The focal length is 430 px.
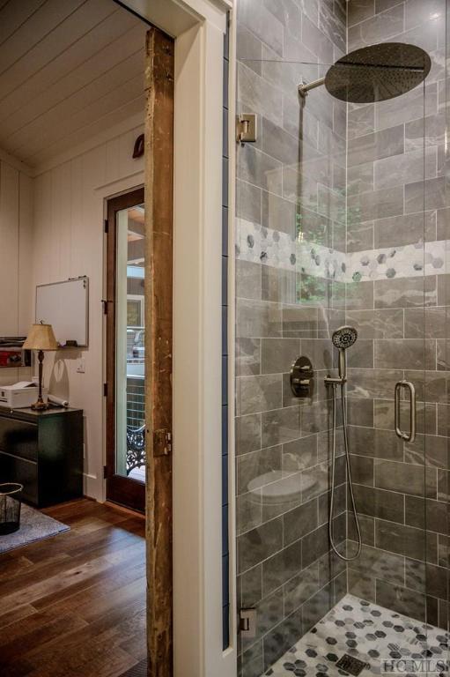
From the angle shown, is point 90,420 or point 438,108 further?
point 90,420

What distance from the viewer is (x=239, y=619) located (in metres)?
1.54

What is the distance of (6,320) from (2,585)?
8.59 ft

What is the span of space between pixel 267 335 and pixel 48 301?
3.17m

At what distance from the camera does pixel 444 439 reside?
6.35 feet

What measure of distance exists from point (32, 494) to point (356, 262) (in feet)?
10.1

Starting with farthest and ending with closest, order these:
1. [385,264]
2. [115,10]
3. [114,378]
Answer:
[114,378] → [115,10] → [385,264]

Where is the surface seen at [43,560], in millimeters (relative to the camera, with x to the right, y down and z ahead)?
(-1107, 1351, 2639)

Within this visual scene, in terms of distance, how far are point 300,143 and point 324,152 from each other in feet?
0.54

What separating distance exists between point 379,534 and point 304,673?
0.62m

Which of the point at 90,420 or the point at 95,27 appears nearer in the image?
the point at 95,27

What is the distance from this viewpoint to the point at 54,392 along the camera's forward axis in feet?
13.5

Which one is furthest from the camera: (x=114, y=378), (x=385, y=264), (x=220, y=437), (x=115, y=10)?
(x=114, y=378)

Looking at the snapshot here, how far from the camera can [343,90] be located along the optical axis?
1.89 meters

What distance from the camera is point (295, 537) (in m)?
1.81

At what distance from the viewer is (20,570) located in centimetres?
251

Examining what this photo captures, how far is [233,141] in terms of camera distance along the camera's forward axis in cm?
154

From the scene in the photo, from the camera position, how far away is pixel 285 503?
177cm

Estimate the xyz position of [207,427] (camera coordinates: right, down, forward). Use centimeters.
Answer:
(-6, 29, 143)

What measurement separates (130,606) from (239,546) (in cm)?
100

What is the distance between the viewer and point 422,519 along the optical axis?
185 cm

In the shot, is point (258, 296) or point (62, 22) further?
point (62, 22)

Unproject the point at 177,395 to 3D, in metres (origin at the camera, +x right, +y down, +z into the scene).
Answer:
(-0.16, 0.19, 1.48)
